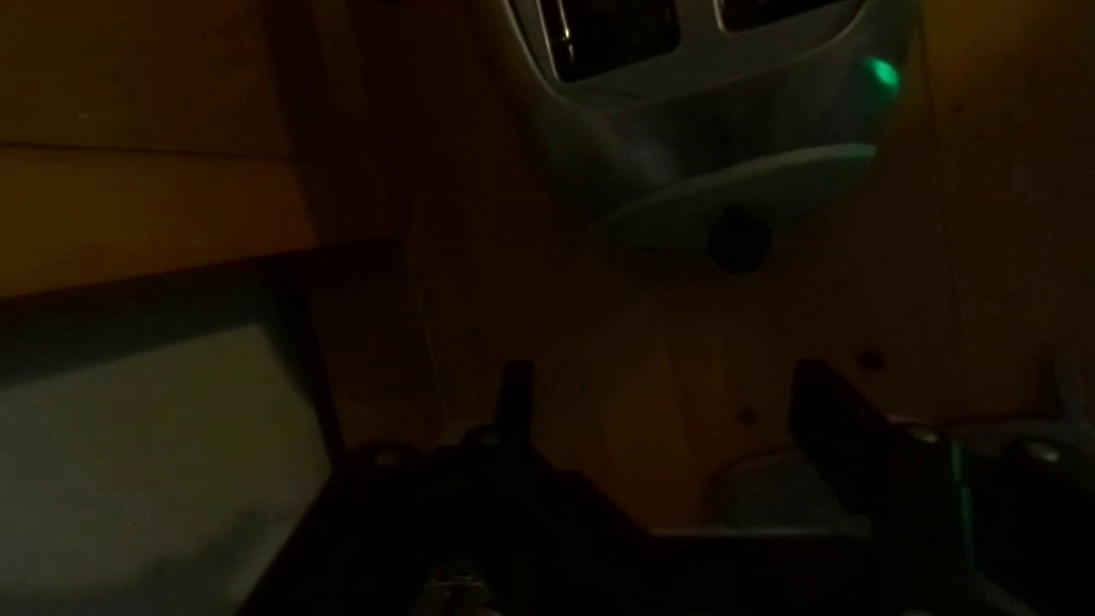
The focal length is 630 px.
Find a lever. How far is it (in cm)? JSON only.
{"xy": [739, 240], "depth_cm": 21.5}
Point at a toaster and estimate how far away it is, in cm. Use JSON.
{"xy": [684, 127], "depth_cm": 18.7}
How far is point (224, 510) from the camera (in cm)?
39.4
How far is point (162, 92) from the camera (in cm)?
25.4
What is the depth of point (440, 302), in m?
0.405
